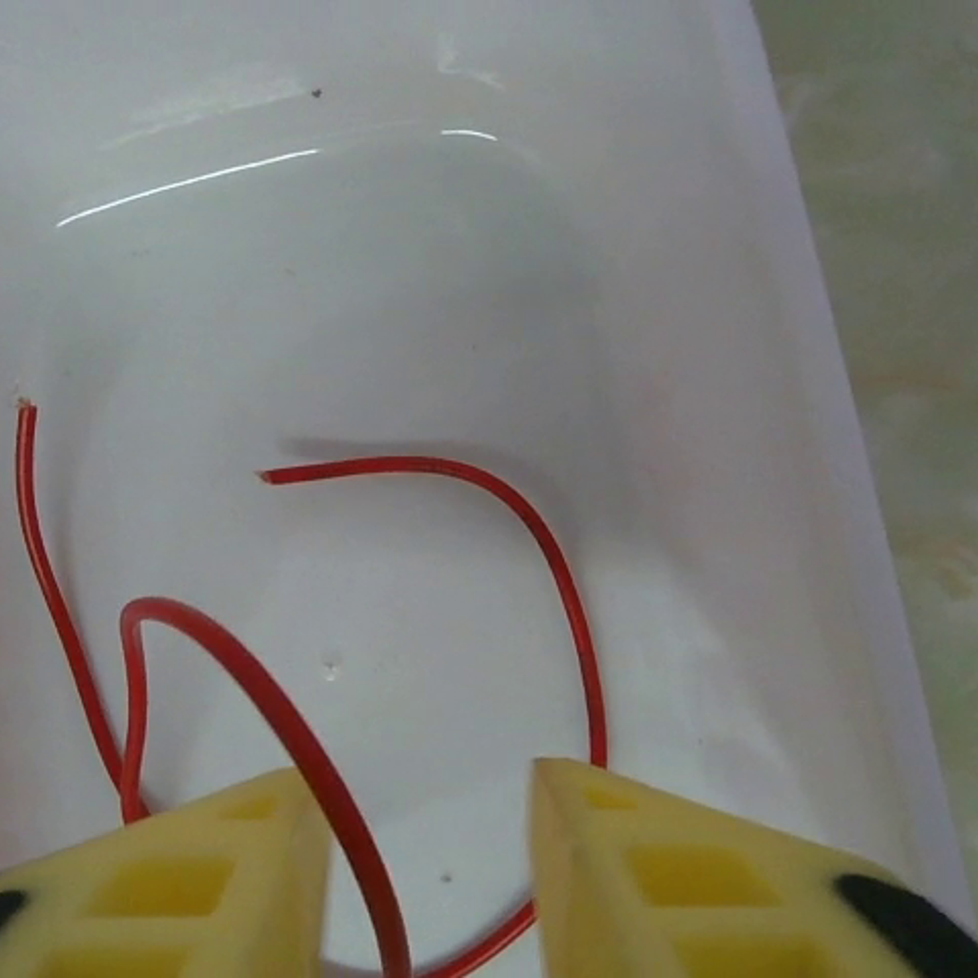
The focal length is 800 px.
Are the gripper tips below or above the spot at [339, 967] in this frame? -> above
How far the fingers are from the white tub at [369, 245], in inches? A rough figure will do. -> 4 inches
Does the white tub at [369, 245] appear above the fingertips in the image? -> yes
